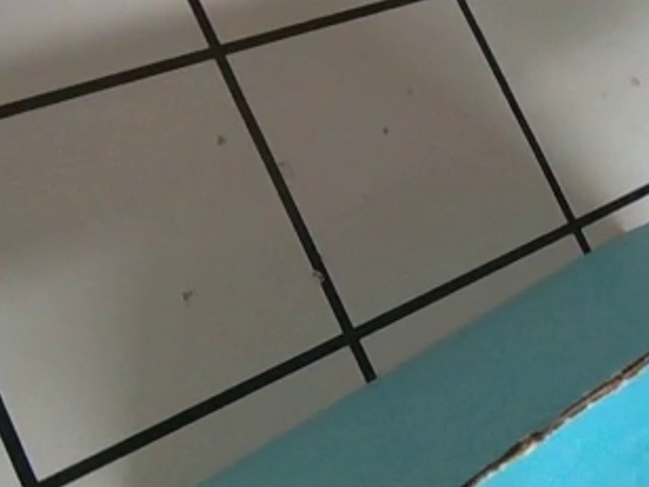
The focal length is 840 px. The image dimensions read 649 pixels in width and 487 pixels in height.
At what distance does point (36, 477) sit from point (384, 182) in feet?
0.452

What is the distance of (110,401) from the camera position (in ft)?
0.751

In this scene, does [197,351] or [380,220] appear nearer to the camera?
[197,351]

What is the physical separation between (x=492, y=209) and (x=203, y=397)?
120mm

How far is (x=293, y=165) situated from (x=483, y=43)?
95 millimetres

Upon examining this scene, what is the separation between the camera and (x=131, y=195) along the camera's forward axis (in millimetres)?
246

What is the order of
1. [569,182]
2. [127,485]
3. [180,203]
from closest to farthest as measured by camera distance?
[127,485]
[180,203]
[569,182]

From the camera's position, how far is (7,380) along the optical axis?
22.1 centimetres

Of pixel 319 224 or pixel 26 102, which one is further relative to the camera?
pixel 319 224

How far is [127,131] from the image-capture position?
0.250 meters

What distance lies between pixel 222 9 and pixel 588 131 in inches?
5.75

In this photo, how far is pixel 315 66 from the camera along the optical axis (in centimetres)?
27.9

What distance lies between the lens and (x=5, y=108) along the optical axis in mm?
239

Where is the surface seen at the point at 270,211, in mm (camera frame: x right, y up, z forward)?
(-16, 10, 260)

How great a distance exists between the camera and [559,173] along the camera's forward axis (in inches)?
12.03

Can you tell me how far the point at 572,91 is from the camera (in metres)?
0.319

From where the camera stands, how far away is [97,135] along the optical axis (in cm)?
24.7

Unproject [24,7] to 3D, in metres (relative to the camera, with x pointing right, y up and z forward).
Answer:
(-0.089, 0.070, 0.249)

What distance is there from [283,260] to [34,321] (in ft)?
0.243

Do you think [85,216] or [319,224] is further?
[319,224]

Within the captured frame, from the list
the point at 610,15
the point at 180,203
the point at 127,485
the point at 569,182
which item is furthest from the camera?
the point at 610,15

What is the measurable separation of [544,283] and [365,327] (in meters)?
0.069

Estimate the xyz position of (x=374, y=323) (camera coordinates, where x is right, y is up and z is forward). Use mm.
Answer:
(16, -25, 263)
